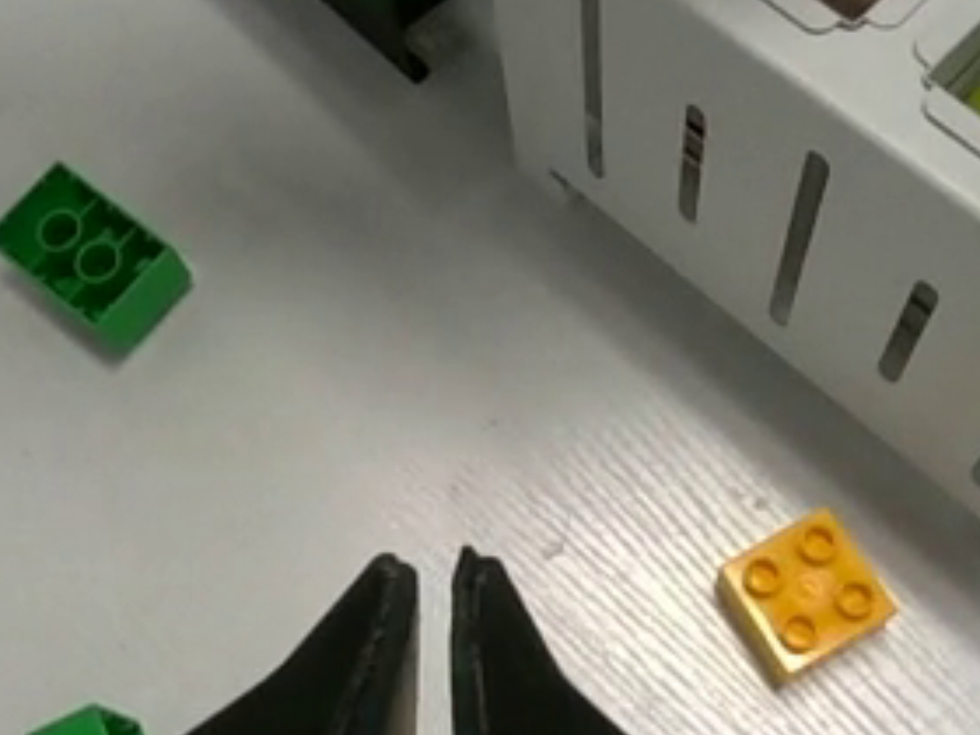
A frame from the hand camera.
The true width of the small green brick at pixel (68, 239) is 3.2 centimeters.
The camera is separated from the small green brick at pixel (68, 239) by 39.8 centimeters.
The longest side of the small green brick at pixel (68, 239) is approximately 5.3 centimeters.
